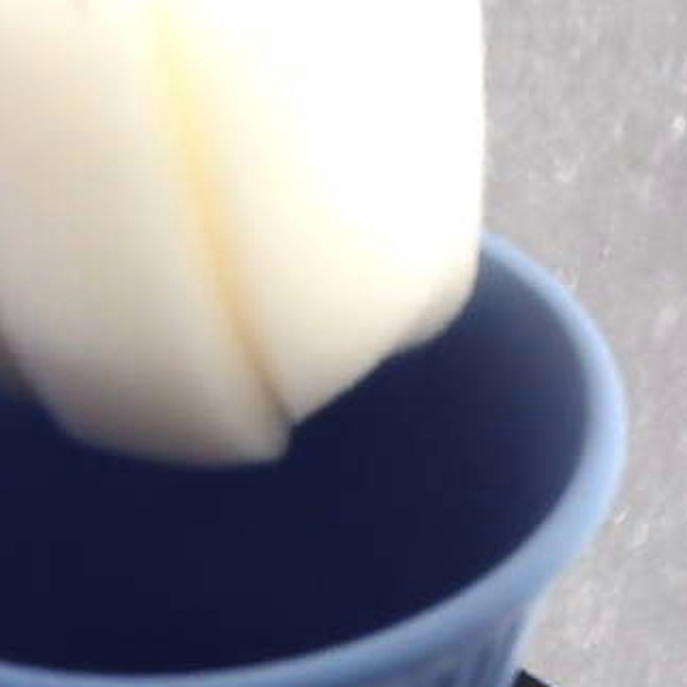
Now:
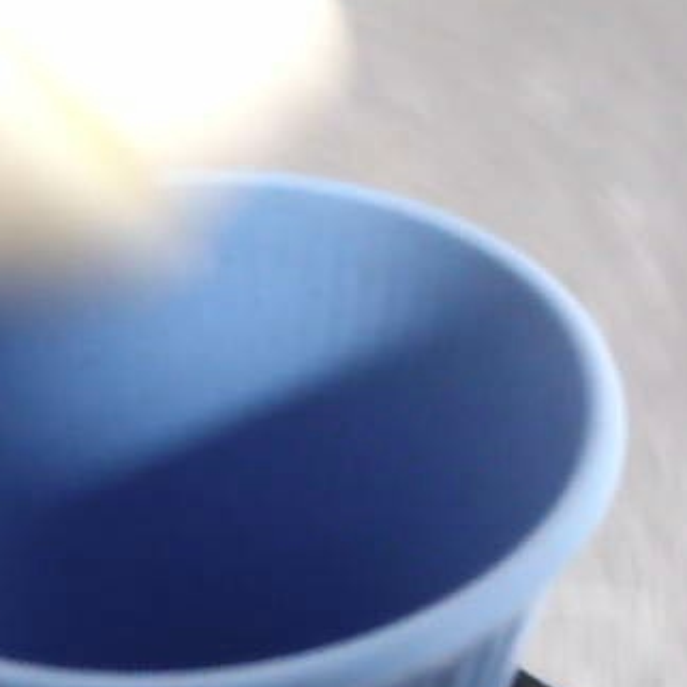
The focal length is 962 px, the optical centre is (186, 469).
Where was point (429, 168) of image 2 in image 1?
hidden
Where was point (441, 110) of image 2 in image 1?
hidden
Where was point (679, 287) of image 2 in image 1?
out of view
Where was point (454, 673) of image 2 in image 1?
on the gripper
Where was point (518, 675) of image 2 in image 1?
on the gripper
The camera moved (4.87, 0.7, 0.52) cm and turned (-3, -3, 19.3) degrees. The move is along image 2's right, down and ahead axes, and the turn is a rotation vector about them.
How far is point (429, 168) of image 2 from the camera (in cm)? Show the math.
In image 1: hidden, so can't triangulate
Depth: about 32.1 cm
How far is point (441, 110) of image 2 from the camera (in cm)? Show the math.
In image 1: hidden, so can't triangulate
Depth: about 32.1 cm
